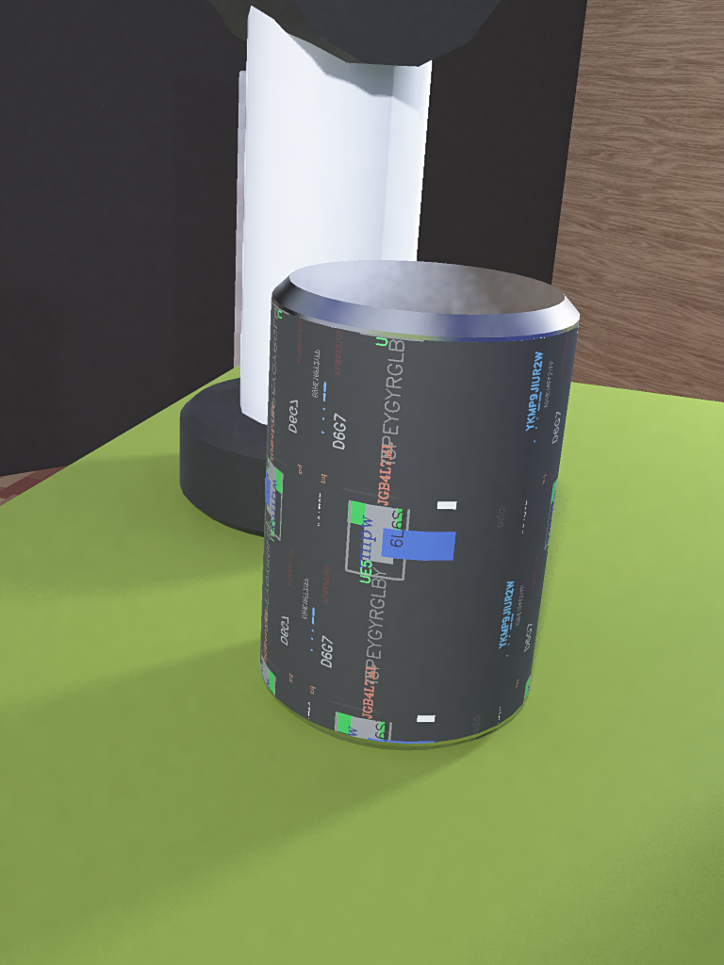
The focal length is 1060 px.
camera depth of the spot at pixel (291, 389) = 9.5 inches
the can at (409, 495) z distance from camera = 9.2 inches
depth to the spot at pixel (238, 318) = 102.1 inches
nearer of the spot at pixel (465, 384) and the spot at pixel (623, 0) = the spot at pixel (465, 384)
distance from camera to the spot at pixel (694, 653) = 12.5 inches
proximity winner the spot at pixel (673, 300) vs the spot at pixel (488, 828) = the spot at pixel (488, 828)
